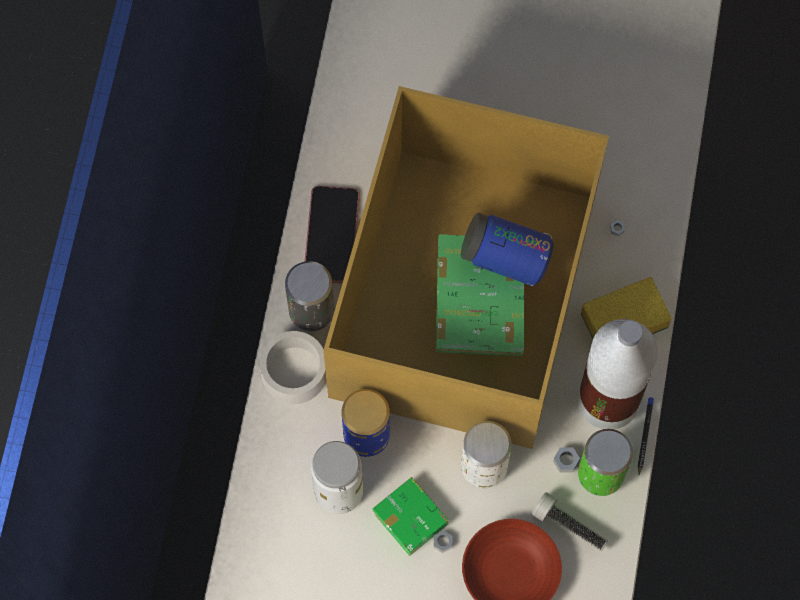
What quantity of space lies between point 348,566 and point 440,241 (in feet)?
1.56

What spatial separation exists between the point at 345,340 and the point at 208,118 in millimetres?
611

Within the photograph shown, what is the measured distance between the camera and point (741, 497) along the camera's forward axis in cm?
386.2

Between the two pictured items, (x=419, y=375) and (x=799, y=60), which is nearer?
(x=419, y=375)

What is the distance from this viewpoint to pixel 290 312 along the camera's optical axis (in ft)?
10.21

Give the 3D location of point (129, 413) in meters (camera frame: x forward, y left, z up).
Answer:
(3.273, 0.406, -0.171)

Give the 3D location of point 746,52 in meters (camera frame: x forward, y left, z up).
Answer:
(4.149, -0.660, 0.471)

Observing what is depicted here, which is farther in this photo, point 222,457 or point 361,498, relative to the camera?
point 222,457

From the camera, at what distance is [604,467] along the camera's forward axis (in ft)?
9.69

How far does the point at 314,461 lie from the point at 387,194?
46.2cm

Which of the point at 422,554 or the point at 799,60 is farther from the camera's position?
the point at 799,60

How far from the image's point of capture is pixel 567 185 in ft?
10.47

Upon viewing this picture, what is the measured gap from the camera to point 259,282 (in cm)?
399.4

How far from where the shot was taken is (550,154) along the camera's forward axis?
3.10 meters

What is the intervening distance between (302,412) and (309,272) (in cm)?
20.8

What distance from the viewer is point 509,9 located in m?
3.31

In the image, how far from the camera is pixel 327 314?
310.3 cm
